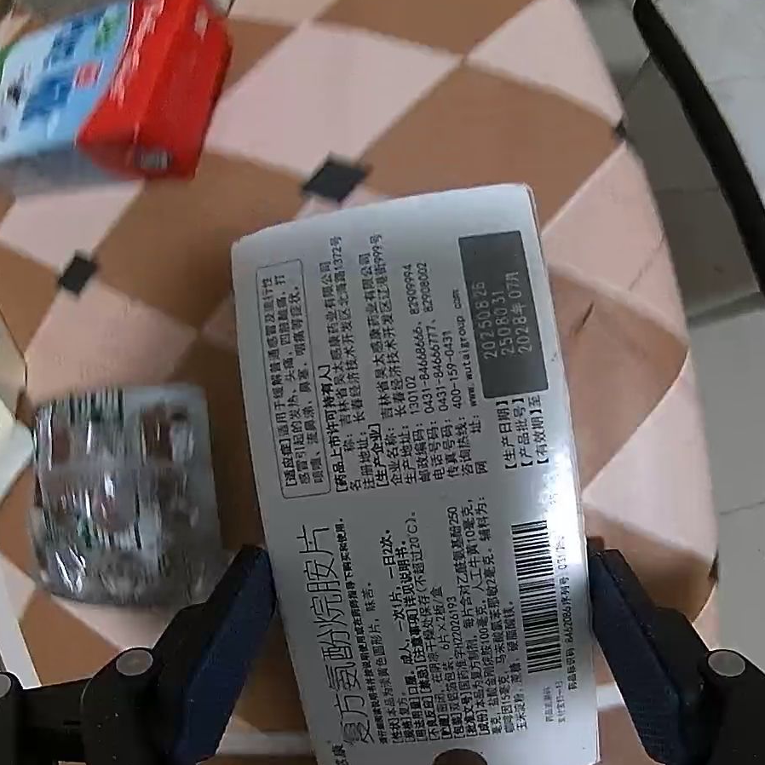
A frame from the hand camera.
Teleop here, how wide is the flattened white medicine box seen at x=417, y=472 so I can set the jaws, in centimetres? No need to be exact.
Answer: 7 cm
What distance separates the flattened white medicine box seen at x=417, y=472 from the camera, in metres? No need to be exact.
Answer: 0.11 m
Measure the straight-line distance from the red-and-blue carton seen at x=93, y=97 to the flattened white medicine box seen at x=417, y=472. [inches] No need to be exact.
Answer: 5 in
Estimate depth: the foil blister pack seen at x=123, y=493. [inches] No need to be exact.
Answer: 4 in
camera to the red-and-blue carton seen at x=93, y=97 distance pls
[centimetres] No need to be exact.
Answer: 9 cm
